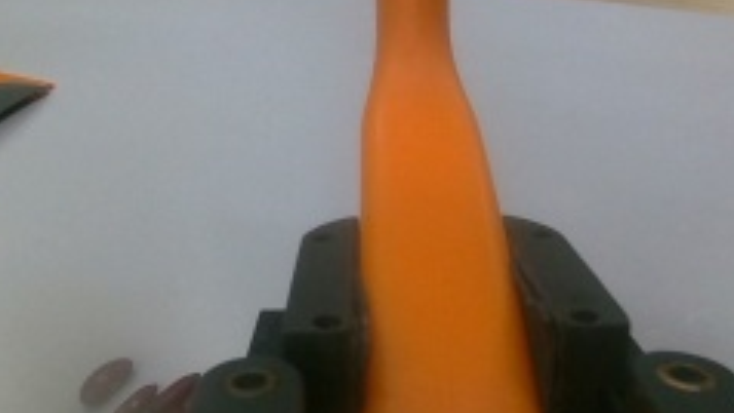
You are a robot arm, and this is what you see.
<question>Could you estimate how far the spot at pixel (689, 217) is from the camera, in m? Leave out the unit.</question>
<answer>0.218</answer>
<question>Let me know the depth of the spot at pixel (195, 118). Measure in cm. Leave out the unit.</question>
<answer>29.8</answer>
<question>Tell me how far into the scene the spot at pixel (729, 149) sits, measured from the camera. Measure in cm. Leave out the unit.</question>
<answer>24.3</answer>
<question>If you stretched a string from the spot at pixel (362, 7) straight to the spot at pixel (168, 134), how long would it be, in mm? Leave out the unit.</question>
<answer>138</answer>
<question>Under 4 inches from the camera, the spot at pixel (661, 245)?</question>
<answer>no</answer>
